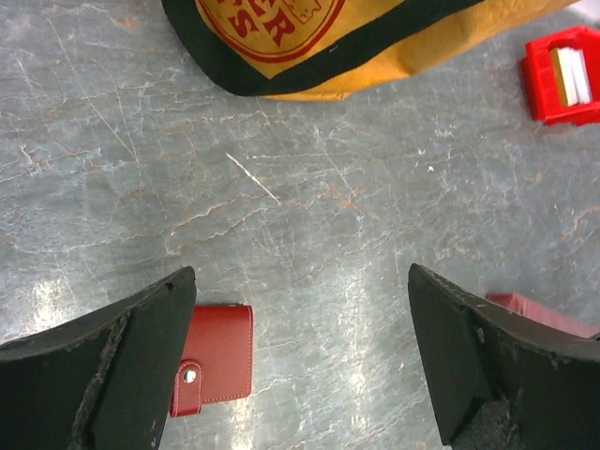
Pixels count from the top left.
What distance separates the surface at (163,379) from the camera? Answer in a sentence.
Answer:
Measured from the camera, the surface at (163,379) is 11.4 centimetres away.
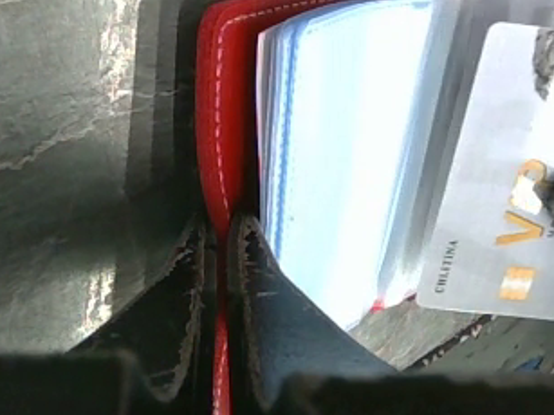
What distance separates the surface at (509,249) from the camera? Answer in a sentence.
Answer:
Measured from the camera, the surface at (509,249) is 20.1 centimetres away.
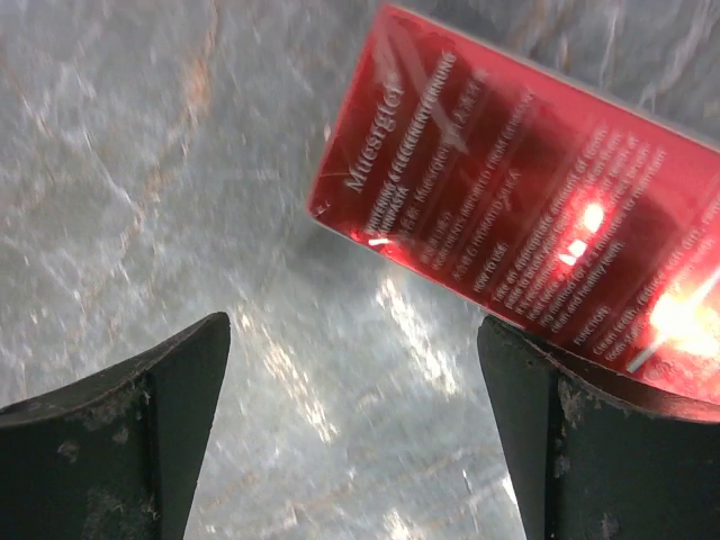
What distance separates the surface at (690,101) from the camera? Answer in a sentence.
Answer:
Measured from the camera, the surface at (690,101) is 12.1 centimetres away.
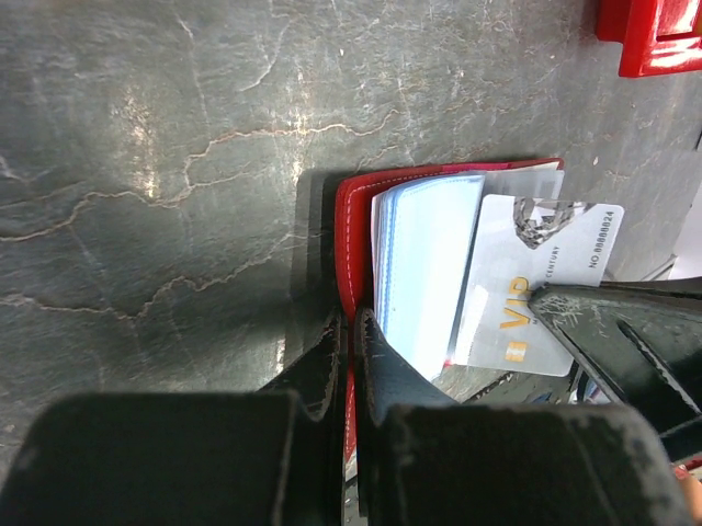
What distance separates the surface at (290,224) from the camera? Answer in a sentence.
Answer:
Measured from the camera, the surface at (290,224) is 12.5 centimetres away.
